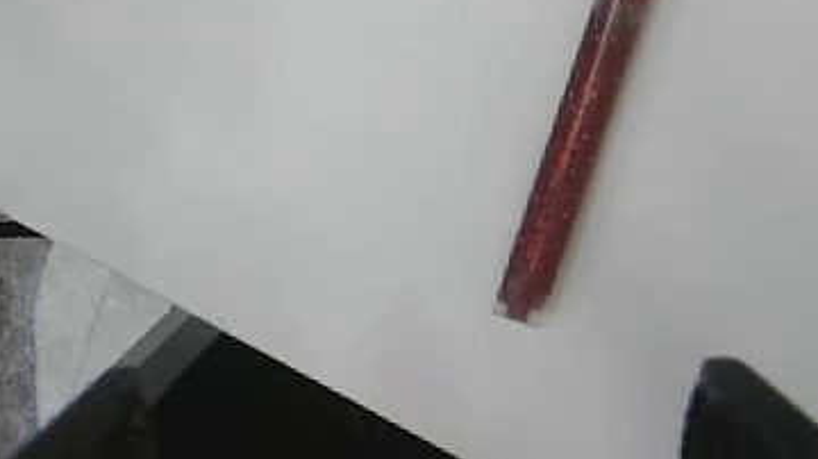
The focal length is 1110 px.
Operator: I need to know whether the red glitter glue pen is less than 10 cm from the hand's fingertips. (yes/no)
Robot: No
